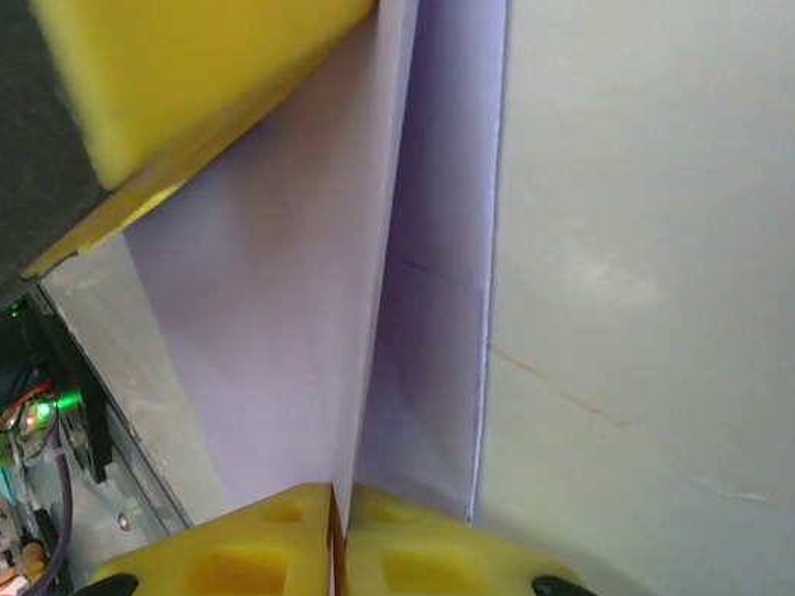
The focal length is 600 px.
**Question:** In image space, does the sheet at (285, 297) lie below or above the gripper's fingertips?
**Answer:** above

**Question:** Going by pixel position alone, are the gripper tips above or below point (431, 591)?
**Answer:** above

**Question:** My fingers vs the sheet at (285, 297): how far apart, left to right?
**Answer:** left 10 millimetres

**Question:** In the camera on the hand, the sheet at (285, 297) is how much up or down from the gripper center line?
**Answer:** up 17 millimetres

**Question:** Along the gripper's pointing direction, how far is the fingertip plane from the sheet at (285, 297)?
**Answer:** ~41 millimetres

